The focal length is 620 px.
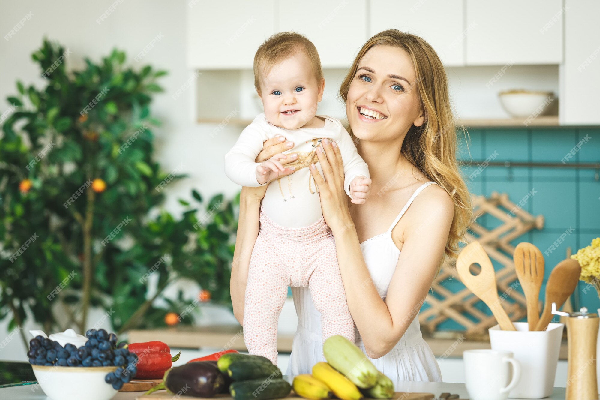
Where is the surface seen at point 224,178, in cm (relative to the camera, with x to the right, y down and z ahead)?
(-36, -10, 293)

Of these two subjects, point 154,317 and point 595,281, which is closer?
point 595,281

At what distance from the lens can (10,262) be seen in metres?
2.79

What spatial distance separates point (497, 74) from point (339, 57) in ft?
2.39

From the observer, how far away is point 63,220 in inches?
116

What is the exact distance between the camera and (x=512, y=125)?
8.27 ft

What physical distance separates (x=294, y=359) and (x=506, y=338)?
548 mm

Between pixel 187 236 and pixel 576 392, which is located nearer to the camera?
pixel 576 392

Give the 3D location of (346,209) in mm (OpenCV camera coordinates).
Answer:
(97, 20, 1299)

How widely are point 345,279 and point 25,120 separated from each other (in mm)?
2300

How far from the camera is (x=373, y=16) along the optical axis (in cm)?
252

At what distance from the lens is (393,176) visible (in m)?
1.46

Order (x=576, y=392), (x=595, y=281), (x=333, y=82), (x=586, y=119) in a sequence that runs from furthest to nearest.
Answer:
(x=333, y=82), (x=586, y=119), (x=595, y=281), (x=576, y=392)

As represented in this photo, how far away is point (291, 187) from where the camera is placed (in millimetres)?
1283

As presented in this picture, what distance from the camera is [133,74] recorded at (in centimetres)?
288

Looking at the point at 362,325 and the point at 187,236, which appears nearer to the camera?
the point at 362,325

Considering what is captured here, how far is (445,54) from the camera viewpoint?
2479mm

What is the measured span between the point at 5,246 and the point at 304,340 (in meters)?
1.91

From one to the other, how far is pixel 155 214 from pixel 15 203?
24.4 inches

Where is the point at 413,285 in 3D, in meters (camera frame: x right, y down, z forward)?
(0.23, 0.17, 1.26)

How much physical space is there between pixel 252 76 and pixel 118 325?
132cm

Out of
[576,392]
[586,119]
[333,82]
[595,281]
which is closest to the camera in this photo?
[576,392]

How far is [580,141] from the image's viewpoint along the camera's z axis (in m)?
2.64
